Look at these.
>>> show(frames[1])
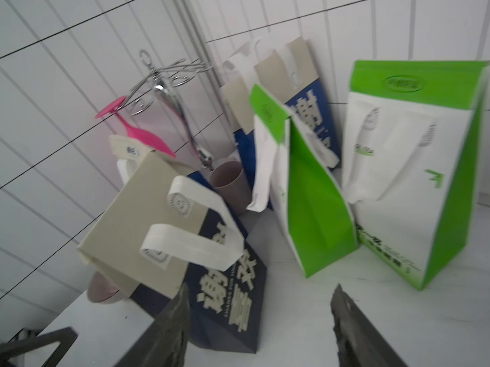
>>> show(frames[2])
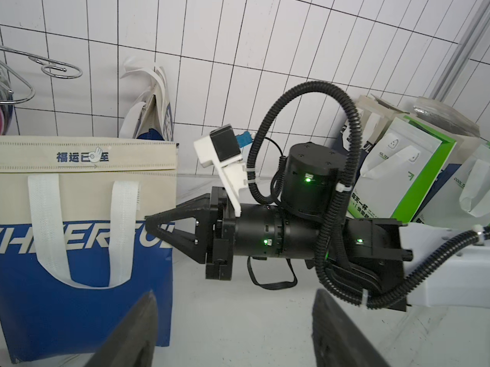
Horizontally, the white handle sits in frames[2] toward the left.
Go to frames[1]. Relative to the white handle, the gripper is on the right.
